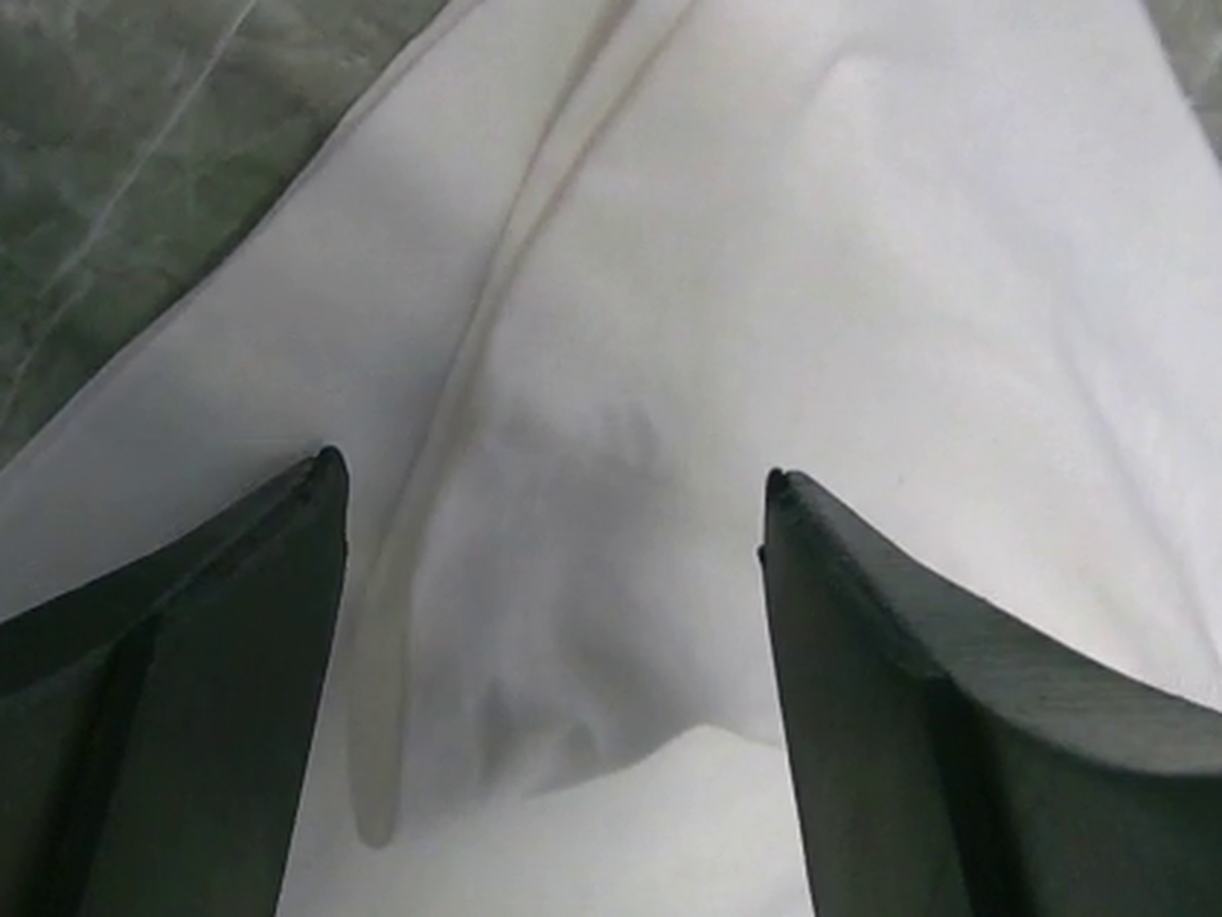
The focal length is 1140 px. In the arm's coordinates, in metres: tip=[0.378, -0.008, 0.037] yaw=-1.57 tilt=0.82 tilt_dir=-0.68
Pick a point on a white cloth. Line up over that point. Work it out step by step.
White cloth: pixel (798, 158)
Spot straight below the gripper: (471, 438)
Gap right in the picture ≈ 0.059 m
Gap up in the picture ≈ 0.037 m
Picture right, in the arm's axes = (cos(yaw), sin(yaw)) = (cos(-1.57), sin(-1.57)) = (0.001, -1.000)
Picture up, in the arm's axes = (-sin(yaw), cos(yaw)) = (1.000, 0.001)
Move = gap right · picture right + gap up · picture up = 0.059 · (0.001, -1.000) + 0.037 · (1.000, 0.001) = (0.037, -0.059) m
Target = tip + move = (0.378, -0.008) + (0.037, -0.059) = (0.415, -0.067) m
Length of the move = √(0.037² + (-0.059)²) = 0.070 m
Already lined up (within 0.02 m)? 0.070 ≥ 0.02, so no
